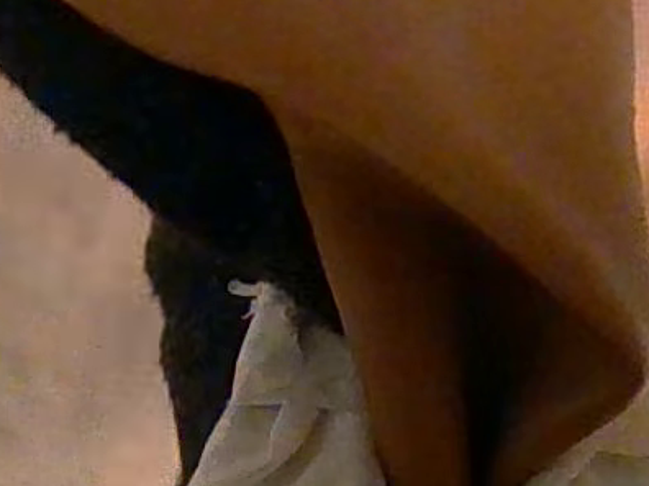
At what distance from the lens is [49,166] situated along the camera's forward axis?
464 millimetres

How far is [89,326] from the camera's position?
1.750 feet

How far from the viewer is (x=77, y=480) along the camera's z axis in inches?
23.13

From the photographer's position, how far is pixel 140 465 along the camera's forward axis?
24.89 inches

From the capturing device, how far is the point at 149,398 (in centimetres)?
60.6

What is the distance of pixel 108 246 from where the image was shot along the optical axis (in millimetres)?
516

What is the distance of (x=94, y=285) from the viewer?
52.3cm
